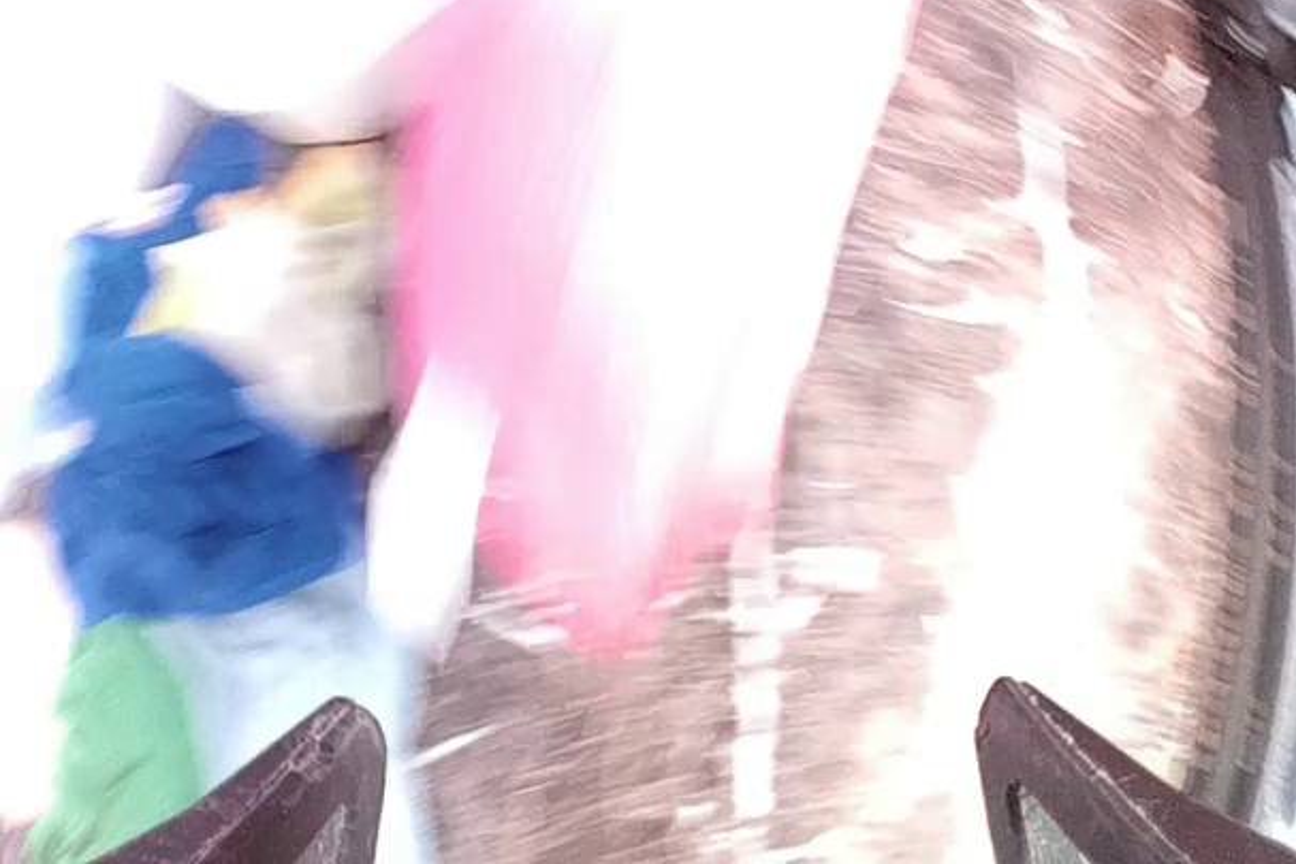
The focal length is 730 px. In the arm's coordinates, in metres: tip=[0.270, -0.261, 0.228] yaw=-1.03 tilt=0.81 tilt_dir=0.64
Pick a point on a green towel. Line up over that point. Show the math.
Green towel: at (131, 769)
Where the gripper would land: (732, 672)
Gap right in the image ~ -0.292 m
Gap up in the image ~ -0.076 m
Image right, in the arm's axes = (cos(yaw), sin(yaw)) = (cos(-1.03), sin(-1.03)) = (0.515, -0.857)
Image up, in the arm's axes = (-sin(yaw), cos(yaw)) = (0.857, 0.515)
Move = gap right * image right + gap up * image up = -0.292 * (0.515, -0.857) + (-0.076) * (0.857, 0.515) = (-0.216, 0.211) m
New position = tip + move = (0.270, -0.261) + (-0.216, 0.211) = (0.054, -0.050) m
Length of the move = sqrt((-0.216)**2 + 0.211**2) = 0.302 m
Already lined up (within 0.02 m)? 0.302 >= 0.02, so no
